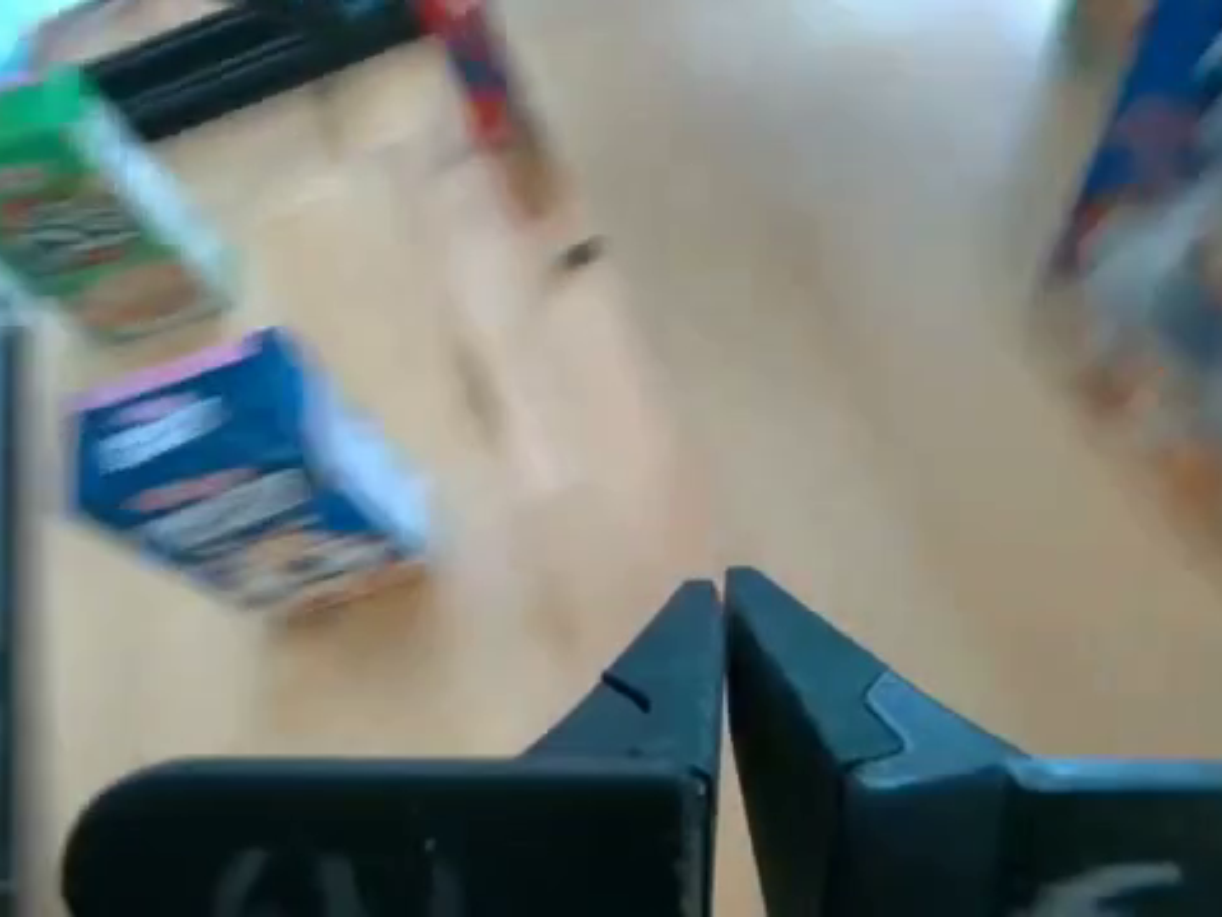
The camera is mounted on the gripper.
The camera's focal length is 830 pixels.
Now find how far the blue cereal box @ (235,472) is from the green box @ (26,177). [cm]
It comes to 20.6 cm.

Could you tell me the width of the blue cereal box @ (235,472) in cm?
It's about 9.4 cm across.

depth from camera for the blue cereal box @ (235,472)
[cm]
25.1 cm from the camera.

